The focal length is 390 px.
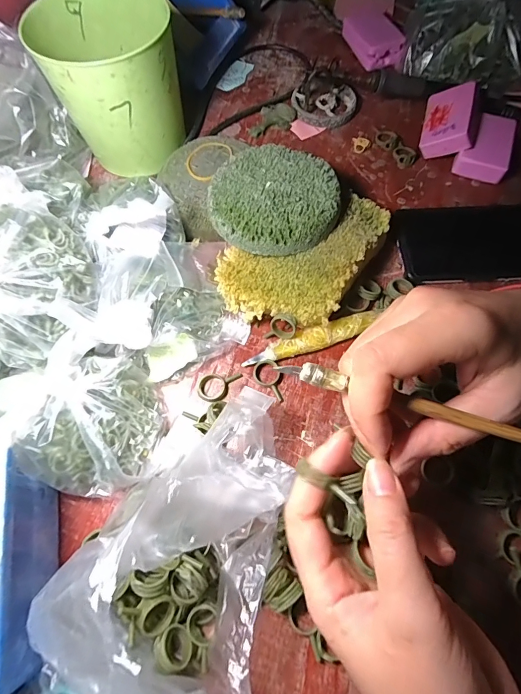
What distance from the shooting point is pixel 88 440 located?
0.25m

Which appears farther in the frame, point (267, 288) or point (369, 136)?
point (369, 136)

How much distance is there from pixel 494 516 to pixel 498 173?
0.30 m

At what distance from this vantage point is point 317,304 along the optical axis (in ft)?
0.95

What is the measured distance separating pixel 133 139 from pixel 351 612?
0.38 metres

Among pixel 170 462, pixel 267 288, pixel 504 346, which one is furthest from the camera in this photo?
pixel 267 288

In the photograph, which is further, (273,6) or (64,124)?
(273,6)

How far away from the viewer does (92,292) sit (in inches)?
11.16

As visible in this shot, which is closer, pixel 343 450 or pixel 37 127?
pixel 343 450

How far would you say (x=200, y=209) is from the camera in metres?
0.33

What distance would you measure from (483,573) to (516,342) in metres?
0.16

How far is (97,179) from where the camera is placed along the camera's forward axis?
1.263 ft

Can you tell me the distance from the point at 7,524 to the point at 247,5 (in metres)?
0.60

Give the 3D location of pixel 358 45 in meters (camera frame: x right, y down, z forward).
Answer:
(0.114, -0.352, 0.424)

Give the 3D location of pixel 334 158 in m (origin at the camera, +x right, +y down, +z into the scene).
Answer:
(0.077, -0.196, 0.387)

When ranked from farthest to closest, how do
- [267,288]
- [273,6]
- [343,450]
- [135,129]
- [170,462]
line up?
[273,6]
[135,129]
[267,288]
[170,462]
[343,450]

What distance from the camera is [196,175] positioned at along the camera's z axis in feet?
1.10

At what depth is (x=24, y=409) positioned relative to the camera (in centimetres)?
25.0

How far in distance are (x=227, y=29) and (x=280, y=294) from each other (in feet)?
1.14

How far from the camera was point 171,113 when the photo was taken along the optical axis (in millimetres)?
341

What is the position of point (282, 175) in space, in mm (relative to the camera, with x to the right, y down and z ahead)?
(18, -138, 300)

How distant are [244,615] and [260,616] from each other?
1.74 inches

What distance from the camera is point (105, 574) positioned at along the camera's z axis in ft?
0.50
